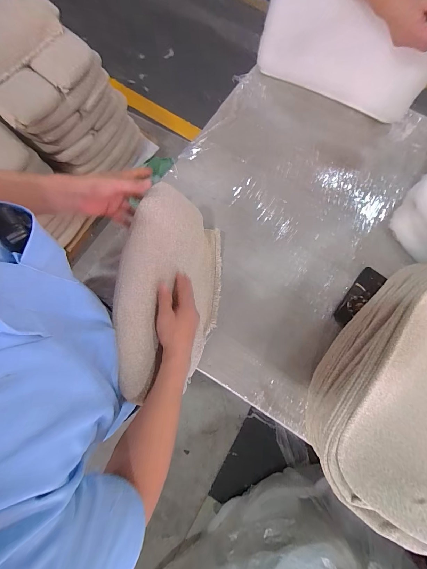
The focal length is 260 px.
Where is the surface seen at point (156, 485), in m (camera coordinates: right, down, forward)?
(-0.077, 0.274, 0.357)

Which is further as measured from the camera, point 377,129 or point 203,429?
point 203,429

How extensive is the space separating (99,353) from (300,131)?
82.6 centimetres

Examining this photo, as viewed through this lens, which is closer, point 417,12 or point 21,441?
point 21,441

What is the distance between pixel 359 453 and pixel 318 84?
0.979 metres

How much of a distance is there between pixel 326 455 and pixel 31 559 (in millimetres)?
429

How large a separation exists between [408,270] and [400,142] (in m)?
0.441

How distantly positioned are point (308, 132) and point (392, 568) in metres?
1.495

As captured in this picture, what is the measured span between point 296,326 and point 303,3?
82.0 cm

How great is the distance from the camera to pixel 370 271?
2.246 ft

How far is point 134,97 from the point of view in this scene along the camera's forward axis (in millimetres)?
1756

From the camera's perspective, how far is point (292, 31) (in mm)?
724

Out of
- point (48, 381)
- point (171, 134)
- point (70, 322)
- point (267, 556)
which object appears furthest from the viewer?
point (171, 134)

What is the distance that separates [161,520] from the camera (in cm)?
111.6

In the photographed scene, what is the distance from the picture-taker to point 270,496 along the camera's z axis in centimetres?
103.6

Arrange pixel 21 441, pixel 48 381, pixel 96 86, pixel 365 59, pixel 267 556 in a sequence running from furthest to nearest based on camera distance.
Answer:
pixel 96 86 > pixel 267 556 > pixel 365 59 > pixel 48 381 > pixel 21 441

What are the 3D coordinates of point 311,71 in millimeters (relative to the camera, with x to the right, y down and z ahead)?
(296, -642, 790)

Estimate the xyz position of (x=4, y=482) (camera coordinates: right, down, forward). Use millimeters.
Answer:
(-145, 137, 182)

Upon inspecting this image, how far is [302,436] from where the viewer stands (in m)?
0.601

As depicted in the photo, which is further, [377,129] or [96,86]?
[96,86]

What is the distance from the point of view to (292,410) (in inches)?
24.32

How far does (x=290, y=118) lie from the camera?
810 millimetres

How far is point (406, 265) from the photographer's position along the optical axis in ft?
2.205
